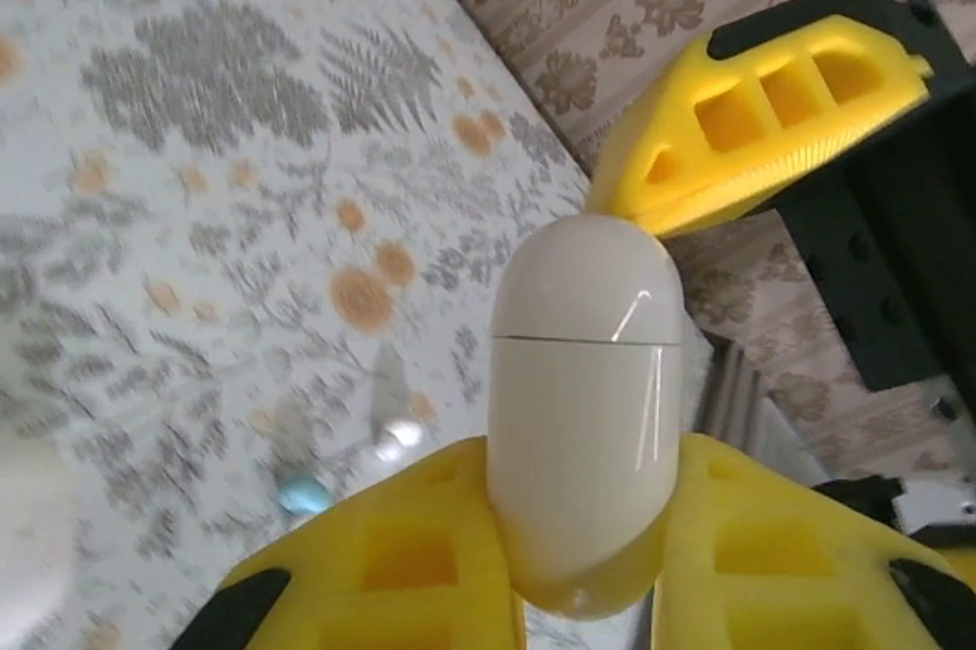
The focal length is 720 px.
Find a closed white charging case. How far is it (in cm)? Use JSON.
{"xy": [587, 404], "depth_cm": 6.9}
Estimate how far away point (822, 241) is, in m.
0.173
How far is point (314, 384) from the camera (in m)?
0.344
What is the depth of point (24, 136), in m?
0.297
